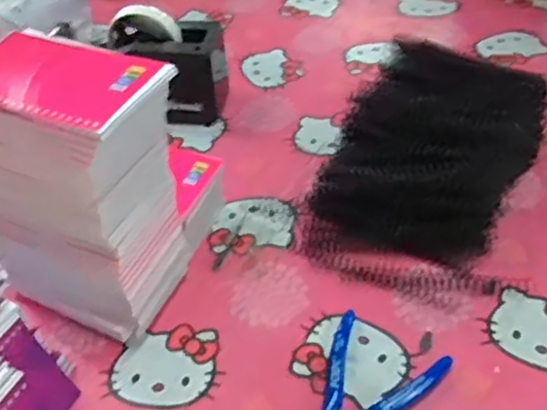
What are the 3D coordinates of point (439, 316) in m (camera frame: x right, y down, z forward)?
(0.130, 0.087, 0.561)

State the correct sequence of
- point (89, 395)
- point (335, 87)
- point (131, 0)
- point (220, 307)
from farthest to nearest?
point (131, 0), point (335, 87), point (220, 307), point (89, 395)

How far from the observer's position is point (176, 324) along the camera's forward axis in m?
0.559

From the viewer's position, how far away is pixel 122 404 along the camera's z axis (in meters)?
0.510

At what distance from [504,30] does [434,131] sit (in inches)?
14.21

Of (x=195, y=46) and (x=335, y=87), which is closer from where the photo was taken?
(x=195, y=46)

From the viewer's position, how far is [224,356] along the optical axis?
53.7cm

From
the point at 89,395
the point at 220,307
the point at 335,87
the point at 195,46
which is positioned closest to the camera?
the point at 89,395

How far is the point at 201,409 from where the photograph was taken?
1.657 feet

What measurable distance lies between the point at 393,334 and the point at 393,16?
0.514m

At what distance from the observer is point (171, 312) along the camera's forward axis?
56.7 cm

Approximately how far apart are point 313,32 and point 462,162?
1.234 feet

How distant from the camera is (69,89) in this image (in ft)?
1.413

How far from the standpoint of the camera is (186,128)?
746 mm

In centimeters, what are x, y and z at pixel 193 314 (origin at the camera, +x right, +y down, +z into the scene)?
(-6.8, 8.9, 56.6)

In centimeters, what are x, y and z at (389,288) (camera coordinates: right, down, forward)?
(9.4, 6.7, 58.0)

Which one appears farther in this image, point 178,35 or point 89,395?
point 178,35

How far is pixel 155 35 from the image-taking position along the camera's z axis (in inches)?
28.54

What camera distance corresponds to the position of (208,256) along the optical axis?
24.08 inches

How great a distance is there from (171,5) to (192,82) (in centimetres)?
32.7

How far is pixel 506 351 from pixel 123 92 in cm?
34.3

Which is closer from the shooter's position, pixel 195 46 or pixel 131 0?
pixel 195 46

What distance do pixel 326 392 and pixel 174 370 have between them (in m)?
0.117
